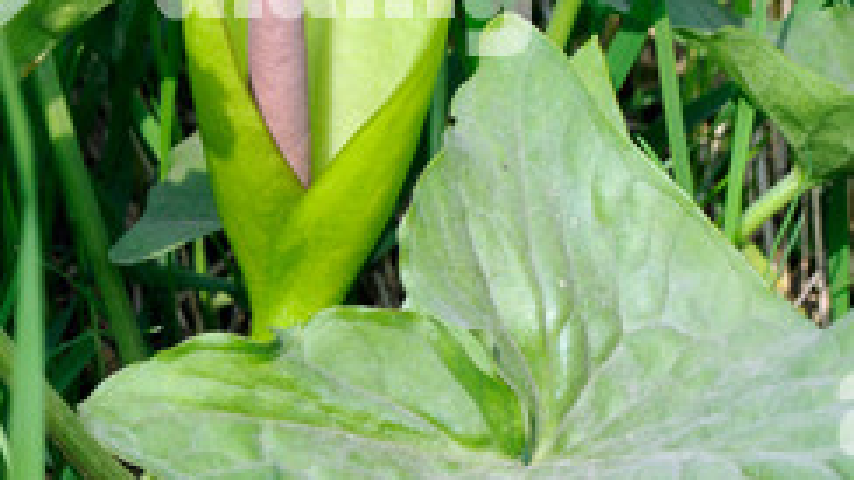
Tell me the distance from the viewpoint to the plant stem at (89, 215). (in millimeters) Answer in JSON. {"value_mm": 535}
